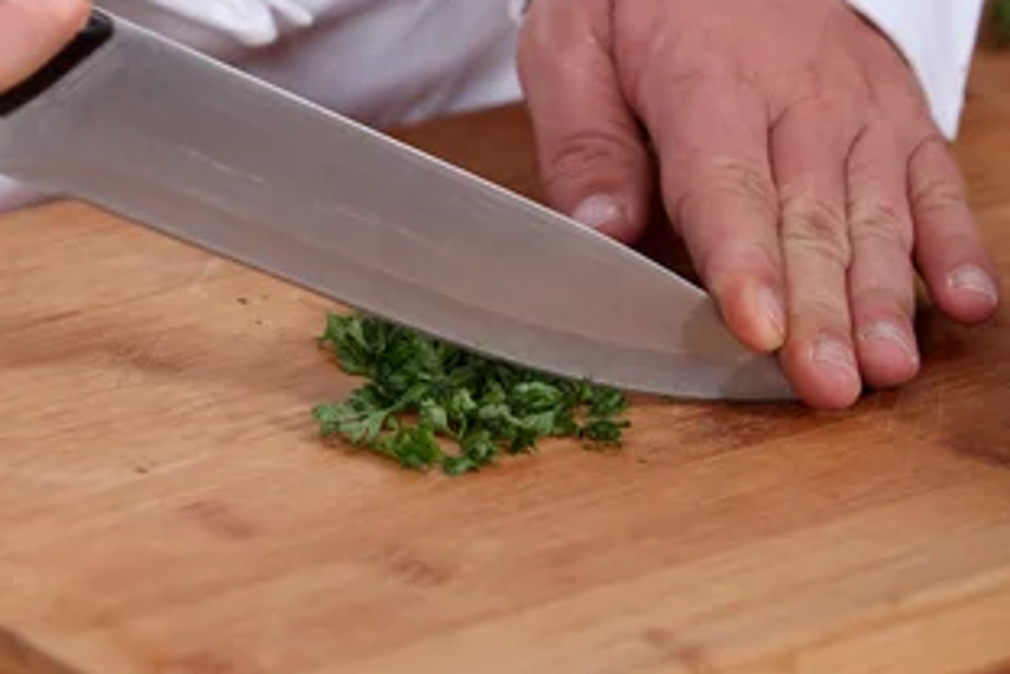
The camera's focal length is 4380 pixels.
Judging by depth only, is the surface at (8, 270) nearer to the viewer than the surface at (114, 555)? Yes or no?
No
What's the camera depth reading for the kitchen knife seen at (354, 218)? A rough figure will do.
Approx. 1007 mm
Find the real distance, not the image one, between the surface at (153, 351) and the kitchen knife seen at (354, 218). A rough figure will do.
Approx. 66 mm
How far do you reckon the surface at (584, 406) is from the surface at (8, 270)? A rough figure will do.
Approx. 163 mm
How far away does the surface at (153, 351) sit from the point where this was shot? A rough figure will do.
Approx. 1039 mm
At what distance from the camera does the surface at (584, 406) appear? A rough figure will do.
Approx. 1012 mm
